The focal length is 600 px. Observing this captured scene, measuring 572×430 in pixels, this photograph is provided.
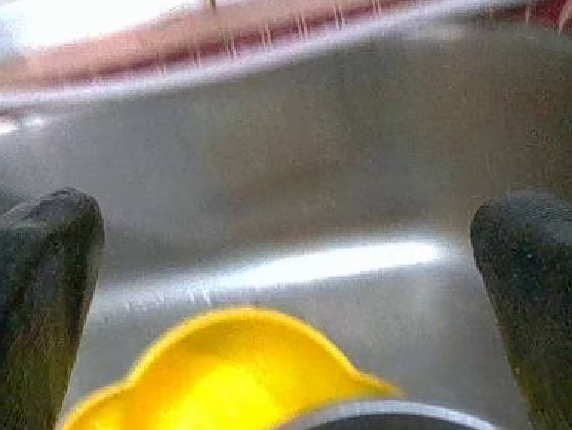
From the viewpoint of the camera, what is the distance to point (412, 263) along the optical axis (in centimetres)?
34.5

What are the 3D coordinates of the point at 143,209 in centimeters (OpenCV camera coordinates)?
(-8.4, -0.3, 34.4)

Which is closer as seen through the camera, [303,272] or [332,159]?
[332,159]

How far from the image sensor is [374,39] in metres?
0.28

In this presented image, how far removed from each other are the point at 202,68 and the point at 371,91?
0.09 meters

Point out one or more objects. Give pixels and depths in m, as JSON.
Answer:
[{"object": "yellow bowl", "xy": [199, 411], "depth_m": 0.268}]

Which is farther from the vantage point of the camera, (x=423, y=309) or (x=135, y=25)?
(x=135, y=25)

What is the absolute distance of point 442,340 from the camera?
1.020 ft

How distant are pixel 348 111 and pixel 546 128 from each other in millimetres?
92

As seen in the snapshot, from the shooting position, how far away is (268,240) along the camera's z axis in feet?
1.18

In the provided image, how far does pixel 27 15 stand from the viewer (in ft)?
1.20

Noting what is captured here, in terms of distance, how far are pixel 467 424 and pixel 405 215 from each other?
0.479 feet

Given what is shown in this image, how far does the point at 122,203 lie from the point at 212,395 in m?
0.13

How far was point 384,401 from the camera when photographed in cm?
22.4

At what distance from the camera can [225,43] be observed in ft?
1.01

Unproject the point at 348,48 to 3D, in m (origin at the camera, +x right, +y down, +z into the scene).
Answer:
(0.030, -0.080, 0.284)

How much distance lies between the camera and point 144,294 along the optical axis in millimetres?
372

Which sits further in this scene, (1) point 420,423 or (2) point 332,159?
(2) point 332,159
